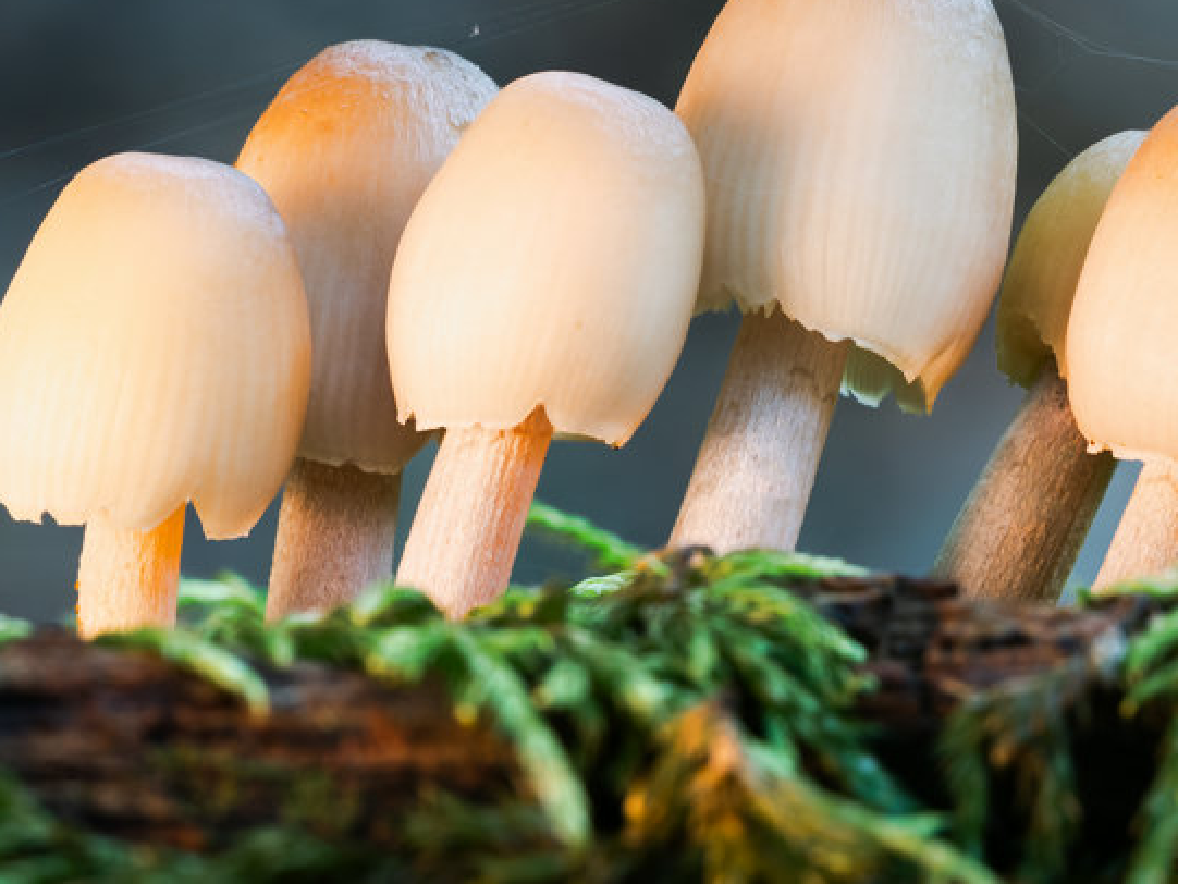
Operator: Tell me the distance between the cluster of mushrooms @ (676, 216) and the slender stem base @ (763, 438). (Unit: centimetres)
Robot: The distance is about 1.6 centimetres.
Operator: What's the as-the-crow-flies distance from point (573, 186) to the mushroom @ (841, 207) in centimetres?
Robot: About 1.4 centimetres, straight-line.
Operator: Tell me the distance between the camera and point (573, 186). (Unit: centimetres)
Robot: 9.6 centimetres, roughly.
Operator: From the viewpoint of this shot, is the slender stem base @ (763, 438) under 26 centimetres away? Write 1 for yes and 0 for no.
Robot: 1
Operator: Depth of the cluster of mushrooms from the viewer in centimetres?
Robot: Looks like 9.8 centimetres.
Operator: Find the depth of point (153, 414). (Unit: centimetres)
Robot: About 9.6 centimetres.
Operator: Of the mushroom @ (841, 207) and point (371, 669), which is a longer way from the camera?
Robot: The mushroom @ (841, 207) is deeper.
Operator: How far from the camera would you say point (906, 29) is in centimetres?
Robot: The depth is 10.5 centimetres.
